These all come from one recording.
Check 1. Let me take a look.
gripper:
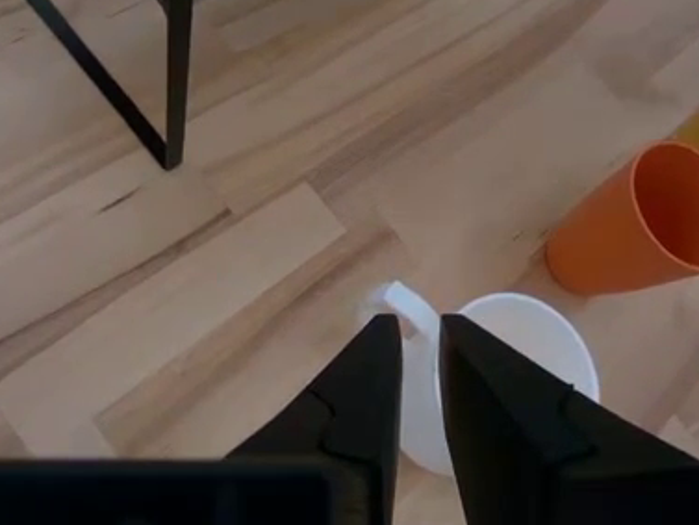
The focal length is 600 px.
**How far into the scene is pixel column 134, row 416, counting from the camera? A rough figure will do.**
31 centimetres

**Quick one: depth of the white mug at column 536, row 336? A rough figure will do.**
29 centimetres

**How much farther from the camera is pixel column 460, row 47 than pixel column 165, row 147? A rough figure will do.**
11 centimetres

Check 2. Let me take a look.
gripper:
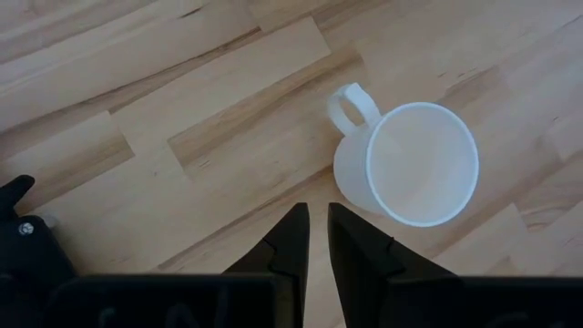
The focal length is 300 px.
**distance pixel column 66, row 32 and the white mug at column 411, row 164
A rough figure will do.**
32 centimetres

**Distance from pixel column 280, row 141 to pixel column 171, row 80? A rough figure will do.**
11 centimetres

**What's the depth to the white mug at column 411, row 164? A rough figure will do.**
26 centimetres

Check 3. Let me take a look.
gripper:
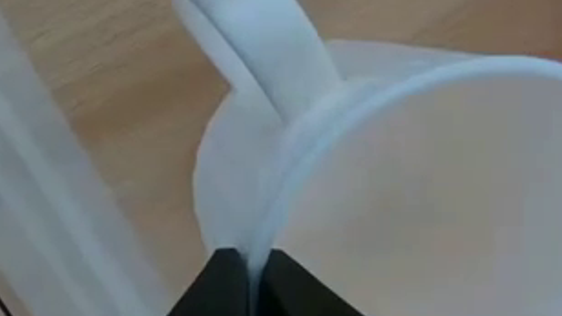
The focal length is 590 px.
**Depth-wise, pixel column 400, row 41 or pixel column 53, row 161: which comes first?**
pixel column 53, row 161

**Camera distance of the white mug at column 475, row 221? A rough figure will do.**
15 centimetres

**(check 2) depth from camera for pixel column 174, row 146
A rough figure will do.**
26 centimetres

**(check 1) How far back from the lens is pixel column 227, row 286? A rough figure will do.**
34 centimetres

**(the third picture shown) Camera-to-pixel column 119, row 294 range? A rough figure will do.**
18 centimetres

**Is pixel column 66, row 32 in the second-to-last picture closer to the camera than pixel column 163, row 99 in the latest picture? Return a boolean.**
false

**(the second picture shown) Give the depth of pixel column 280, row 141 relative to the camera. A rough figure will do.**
27 centimetres

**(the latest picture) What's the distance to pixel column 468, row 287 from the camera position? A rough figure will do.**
15 centimetres

